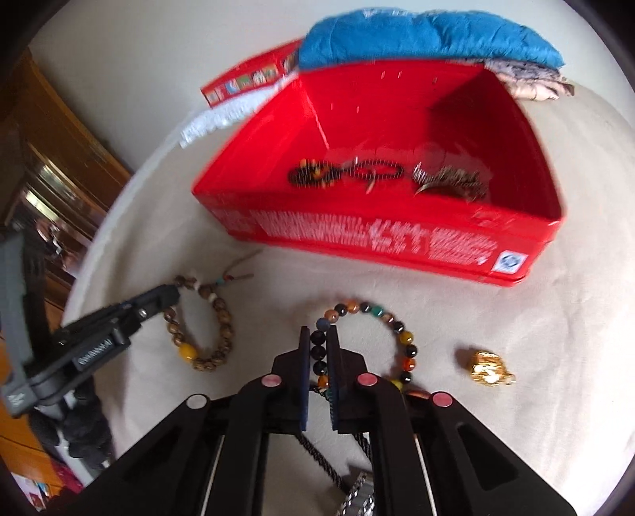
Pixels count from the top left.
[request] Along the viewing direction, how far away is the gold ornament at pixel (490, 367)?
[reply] 10.3 cm.
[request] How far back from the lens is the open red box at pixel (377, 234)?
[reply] 13.2 cm.
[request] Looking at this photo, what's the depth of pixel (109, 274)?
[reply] 31.9 cm.
